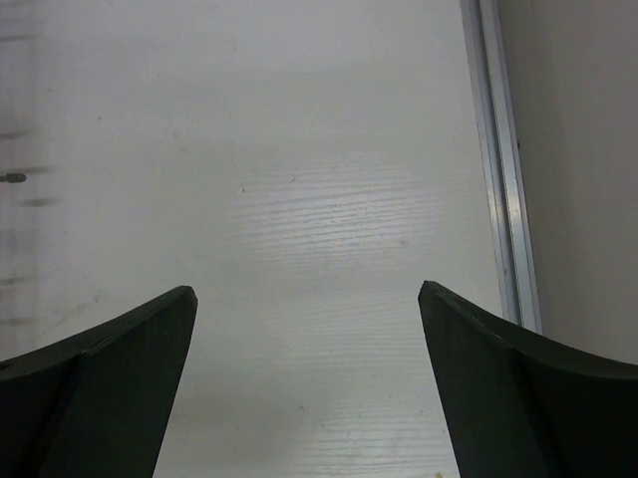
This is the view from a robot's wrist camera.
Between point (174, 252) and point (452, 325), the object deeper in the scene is point (174, 252).
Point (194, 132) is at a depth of 29cm.
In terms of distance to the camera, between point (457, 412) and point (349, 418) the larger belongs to point (349, 418).
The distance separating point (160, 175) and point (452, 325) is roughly 24cm.
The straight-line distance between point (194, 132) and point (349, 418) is 23cm.
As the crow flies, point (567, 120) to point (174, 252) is 30cm.
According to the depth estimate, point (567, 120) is 28cm from the camera.
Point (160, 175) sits 29cm from the camera.
